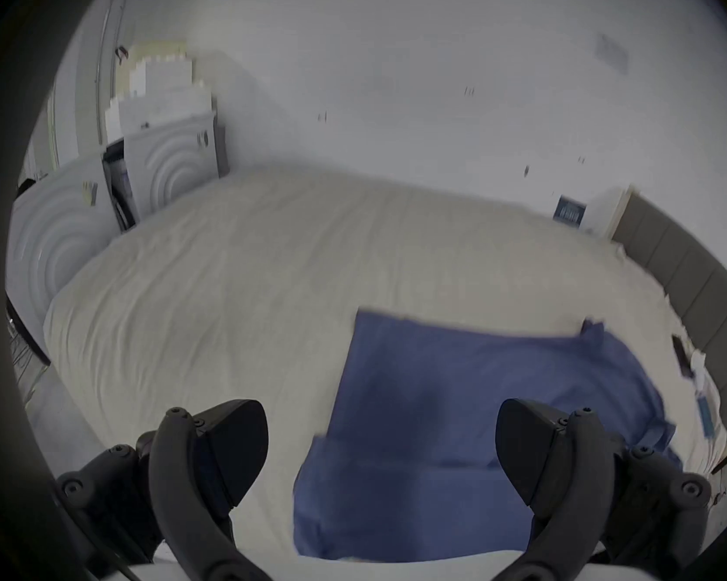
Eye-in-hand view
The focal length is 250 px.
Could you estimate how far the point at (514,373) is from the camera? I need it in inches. 12.6
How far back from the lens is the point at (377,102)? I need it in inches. 34.8
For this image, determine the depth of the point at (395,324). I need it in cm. 39.1
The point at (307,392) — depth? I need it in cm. 30.0
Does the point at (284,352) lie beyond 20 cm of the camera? yes
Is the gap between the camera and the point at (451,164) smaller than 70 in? yes
